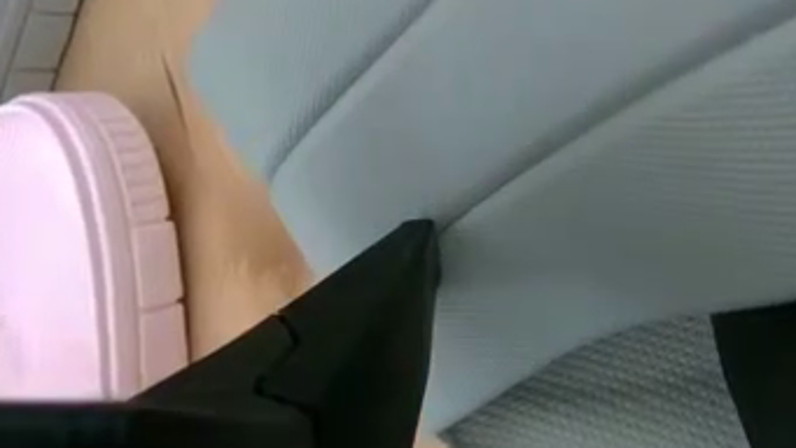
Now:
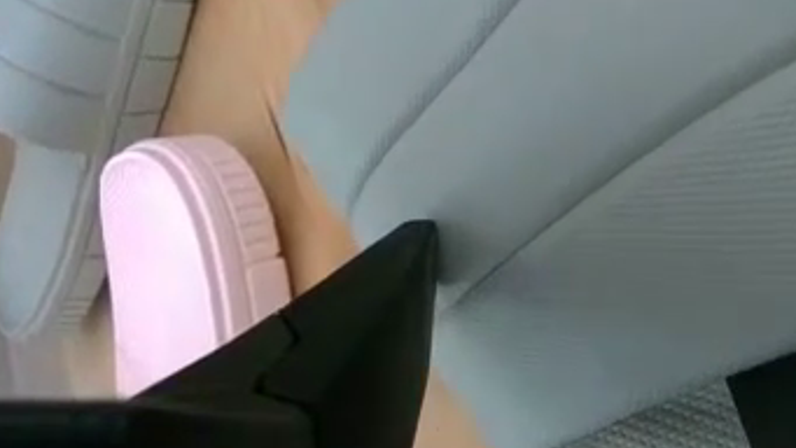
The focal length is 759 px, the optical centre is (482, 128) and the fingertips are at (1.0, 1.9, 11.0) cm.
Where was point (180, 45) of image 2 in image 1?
[77, 0]
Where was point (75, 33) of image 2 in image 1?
out of view
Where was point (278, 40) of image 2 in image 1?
out of view
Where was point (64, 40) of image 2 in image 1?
out of view
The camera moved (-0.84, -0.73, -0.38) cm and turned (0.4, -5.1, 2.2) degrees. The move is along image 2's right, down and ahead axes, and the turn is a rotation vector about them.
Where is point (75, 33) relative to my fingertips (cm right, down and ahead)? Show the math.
Same point in image 1: out of view, so can't triangulate
Depth by eye ≈ 27.4 cm
Right of the camera = (x - centre x) · depth / focal length = (75 - 482) · 27.4 / 759 = -14.7 cm
Down from the camera = (y - centre y) · depth / focal length = (33 - 128) · 27.4 / 759 = -3.4 cm
From the fingertips = (right, down, depth) - fingertips = (-14.7, -3.4, 27.4) - (1.0, 1.9, 11.0) = (-15.7, -5.3, 16.4) cm
Would closing now pinch that exact spot? no
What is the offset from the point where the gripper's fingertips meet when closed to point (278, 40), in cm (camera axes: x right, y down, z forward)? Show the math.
Same point in image 1: out of view, so can't triangulate
Depth by eye ≈ 24.5 cm
Right of the camera = (x - centre x) · depth / focal length = (278 - 482) · 24.5 / 759 = -6.6 cm
Down from the camera = (y - centre y) · depth / focal length = (40 - 128) · 24.5 / 759 = -2.8 cm
From the fingertips = (right, down, depth) - fingertips = (-6.6, -2.8, 24.5) - (1.0, 1.9, 11.0) = (-7.6, -4.7, 13.5) cm
Would closing now pinch that exact spot? no
